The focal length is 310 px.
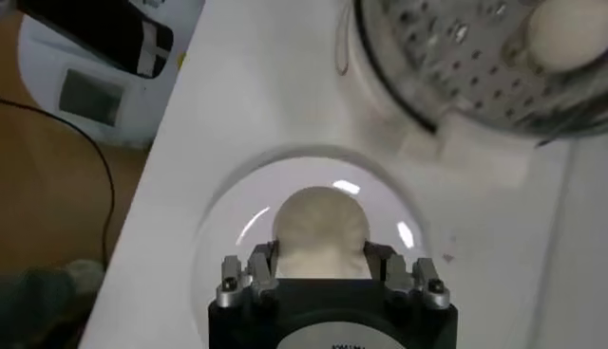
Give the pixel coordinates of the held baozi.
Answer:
[320, 226]

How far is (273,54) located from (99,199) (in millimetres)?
914

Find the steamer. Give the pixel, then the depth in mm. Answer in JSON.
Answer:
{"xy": [456, 58], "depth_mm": 313}

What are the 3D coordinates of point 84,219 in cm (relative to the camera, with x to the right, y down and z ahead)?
(-74.4, 14.5, 102.7)

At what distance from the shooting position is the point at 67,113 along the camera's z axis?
903 mm

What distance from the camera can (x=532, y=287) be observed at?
0.461 metres

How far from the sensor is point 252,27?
0.443m

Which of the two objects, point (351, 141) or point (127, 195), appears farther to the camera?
point (127, 195)

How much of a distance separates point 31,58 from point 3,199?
0.472 meters

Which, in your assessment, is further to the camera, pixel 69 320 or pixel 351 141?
pixel 69 320

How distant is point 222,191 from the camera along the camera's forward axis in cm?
42.3

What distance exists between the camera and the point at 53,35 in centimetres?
88.6

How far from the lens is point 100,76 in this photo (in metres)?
0.895

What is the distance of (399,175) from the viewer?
45.1 centimetres

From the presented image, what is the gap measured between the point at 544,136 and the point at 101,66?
105.7 cm

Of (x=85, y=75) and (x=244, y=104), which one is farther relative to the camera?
(x=85, y=75)

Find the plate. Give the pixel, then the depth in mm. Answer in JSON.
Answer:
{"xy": [229, 218], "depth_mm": 405}

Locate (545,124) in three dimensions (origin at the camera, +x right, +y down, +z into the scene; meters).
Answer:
(0.246, -0.053, 0.318)

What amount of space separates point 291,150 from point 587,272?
447 millimetres

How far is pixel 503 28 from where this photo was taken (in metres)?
0.321
